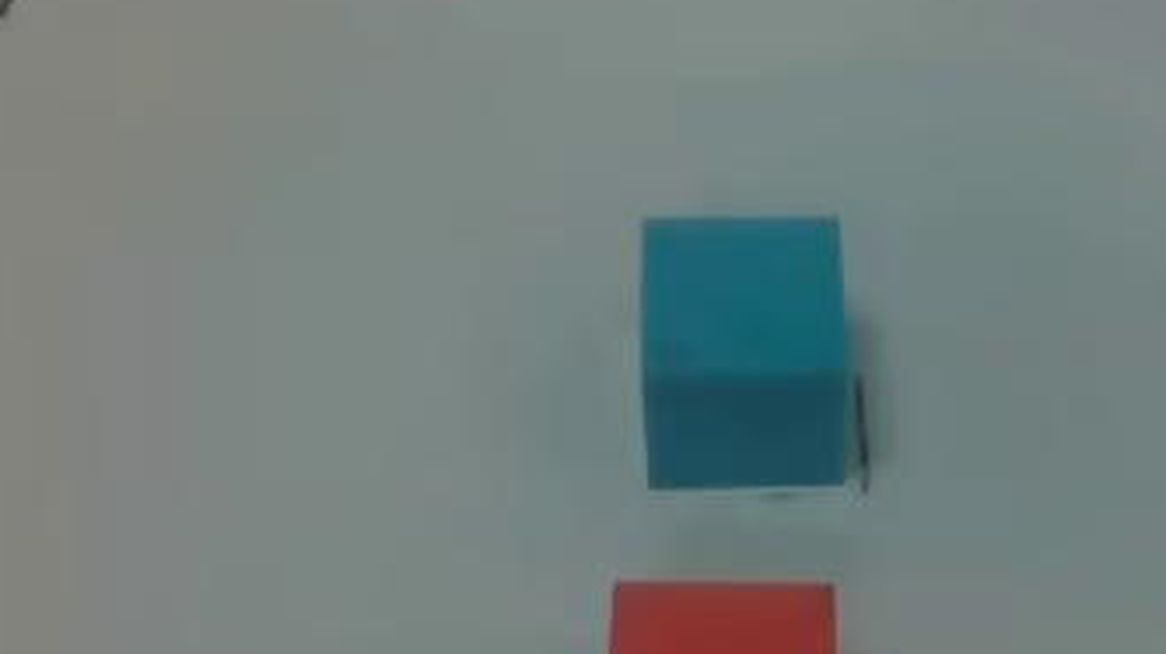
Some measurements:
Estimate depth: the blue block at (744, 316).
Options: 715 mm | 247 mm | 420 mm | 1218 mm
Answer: 420 mm
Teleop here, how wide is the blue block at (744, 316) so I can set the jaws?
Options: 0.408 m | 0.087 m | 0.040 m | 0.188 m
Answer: 0.040 m
